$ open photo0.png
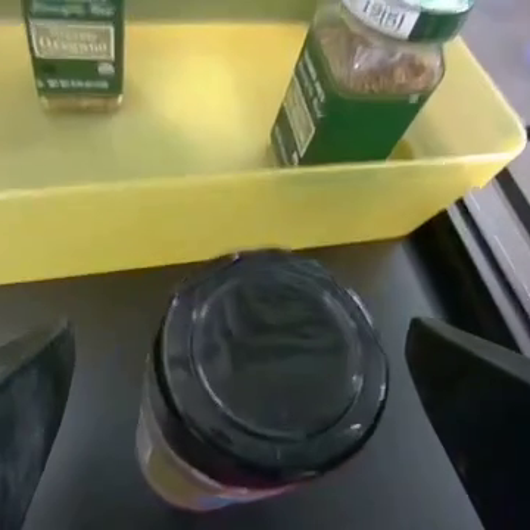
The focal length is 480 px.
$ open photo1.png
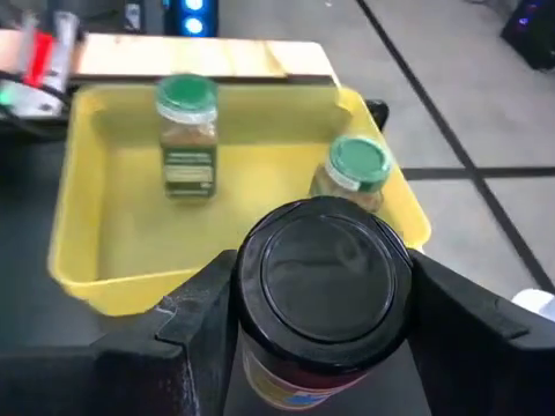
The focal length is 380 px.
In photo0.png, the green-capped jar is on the right.
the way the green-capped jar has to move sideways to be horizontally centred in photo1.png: right.
